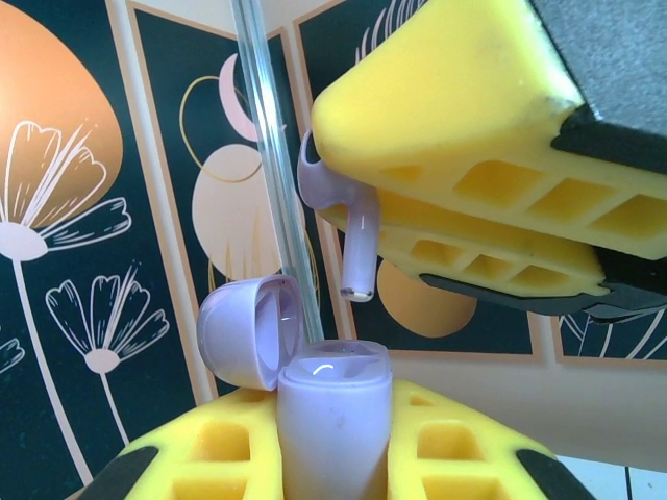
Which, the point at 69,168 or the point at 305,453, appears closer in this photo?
the point at 305,453

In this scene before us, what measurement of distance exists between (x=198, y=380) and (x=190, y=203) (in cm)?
27.5

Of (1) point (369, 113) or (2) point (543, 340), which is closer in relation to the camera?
(1) point (369, 113)

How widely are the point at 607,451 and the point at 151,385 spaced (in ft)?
2.141

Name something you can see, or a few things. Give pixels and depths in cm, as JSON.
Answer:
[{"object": "lilac earbud", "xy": [354, 245], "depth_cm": 7.7}, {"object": "lilac charging case", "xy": [331, 418], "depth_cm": 6.3}]

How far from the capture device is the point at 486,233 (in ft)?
0.276

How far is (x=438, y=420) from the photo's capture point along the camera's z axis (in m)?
0.071

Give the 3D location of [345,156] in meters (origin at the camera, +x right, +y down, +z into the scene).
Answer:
(0.002, -0.015, 0.066)

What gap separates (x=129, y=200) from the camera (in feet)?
1.863

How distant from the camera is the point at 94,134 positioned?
1.758ft

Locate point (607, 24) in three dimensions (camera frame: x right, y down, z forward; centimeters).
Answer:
(3.7, -3.1, 5.5)

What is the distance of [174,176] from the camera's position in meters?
0.630

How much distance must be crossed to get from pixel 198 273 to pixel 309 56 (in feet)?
1.404

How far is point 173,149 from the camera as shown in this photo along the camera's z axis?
63.3cm

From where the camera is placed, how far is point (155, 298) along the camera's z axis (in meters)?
0.586

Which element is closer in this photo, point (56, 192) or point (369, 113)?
point (369, 113)

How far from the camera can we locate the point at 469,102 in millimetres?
56

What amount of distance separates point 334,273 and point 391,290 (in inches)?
4.77
